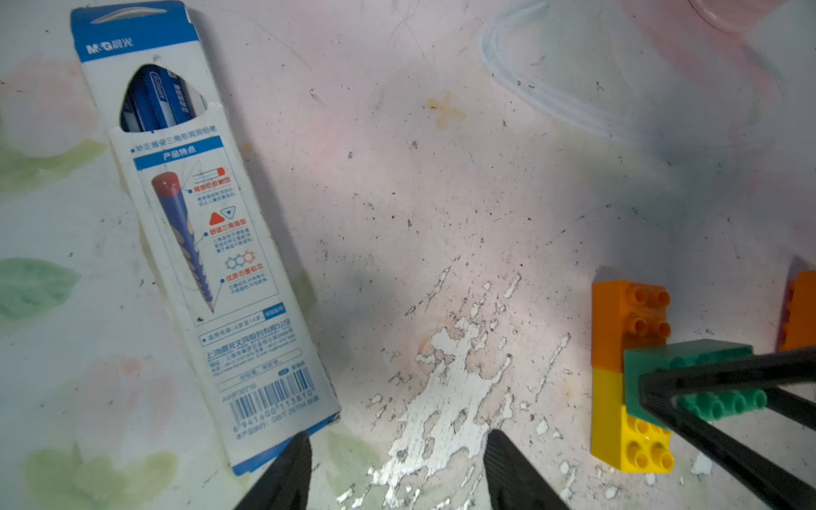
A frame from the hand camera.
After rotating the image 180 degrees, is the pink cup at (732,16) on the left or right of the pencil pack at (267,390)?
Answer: left
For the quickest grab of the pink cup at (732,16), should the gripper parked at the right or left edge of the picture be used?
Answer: right
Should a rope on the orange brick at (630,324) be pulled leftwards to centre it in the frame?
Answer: yes
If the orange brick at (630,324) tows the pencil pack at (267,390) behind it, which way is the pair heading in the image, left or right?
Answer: right
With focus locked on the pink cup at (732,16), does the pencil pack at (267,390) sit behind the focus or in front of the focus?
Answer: in front of the focus
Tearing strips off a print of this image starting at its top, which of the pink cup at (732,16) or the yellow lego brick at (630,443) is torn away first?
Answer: the pink cup
